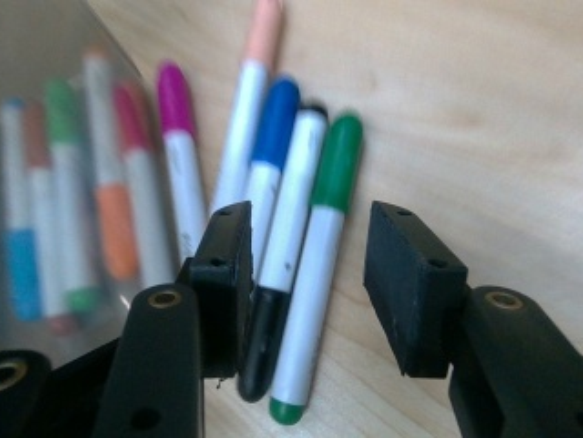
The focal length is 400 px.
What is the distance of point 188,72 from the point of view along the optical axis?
22.3 cm

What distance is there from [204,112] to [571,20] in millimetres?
176

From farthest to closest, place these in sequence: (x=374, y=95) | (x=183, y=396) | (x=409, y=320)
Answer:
(x=374, y=95) → (x=409, y=320) → (x=183, y=396)

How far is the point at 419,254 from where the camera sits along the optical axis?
0.256 ft

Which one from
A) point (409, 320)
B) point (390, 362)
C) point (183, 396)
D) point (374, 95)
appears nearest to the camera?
point (183, 396)

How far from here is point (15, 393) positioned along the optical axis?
5.1cm

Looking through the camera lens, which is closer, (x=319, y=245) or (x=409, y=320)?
(x=409, y=320)

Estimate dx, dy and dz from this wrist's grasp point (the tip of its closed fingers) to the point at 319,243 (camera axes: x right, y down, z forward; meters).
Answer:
(0.009, 0.004, 0.057)

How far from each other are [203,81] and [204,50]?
0.066 ft

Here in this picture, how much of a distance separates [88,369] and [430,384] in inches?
5.48

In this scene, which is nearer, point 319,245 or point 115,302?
point 319,245

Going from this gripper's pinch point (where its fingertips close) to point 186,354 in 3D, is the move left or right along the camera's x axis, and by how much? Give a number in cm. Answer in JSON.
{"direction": "left", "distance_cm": 1.8}

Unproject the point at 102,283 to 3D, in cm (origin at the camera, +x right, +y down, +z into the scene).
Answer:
(-9.2, 3.2, 18.9)

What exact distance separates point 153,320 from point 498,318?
0.06 meters

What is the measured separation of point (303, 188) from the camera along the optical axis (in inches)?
6.99

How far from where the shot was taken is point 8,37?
0.27 metres

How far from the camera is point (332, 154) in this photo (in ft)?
0.58

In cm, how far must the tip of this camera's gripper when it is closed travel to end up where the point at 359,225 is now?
7.5

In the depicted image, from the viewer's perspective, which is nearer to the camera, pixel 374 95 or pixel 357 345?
pixel 357 345

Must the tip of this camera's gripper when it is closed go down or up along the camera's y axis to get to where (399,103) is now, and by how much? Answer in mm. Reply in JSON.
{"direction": "up", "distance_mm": 61}

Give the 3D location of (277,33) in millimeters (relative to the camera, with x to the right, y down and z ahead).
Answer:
(-7, -98, 208)

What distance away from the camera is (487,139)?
0.580ft

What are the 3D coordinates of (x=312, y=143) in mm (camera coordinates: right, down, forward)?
(9, -34, 181)

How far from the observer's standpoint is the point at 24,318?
0.20 metres

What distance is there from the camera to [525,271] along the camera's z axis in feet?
0.53

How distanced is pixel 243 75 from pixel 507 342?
171 mm
